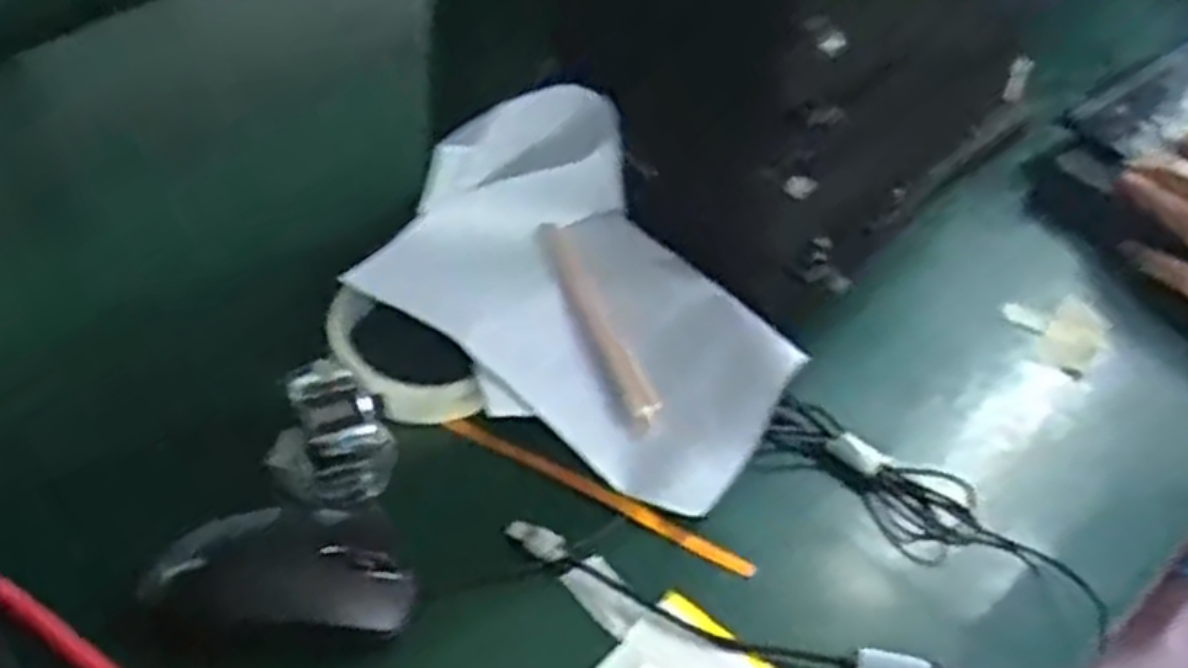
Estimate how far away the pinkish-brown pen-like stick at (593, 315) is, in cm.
55.3
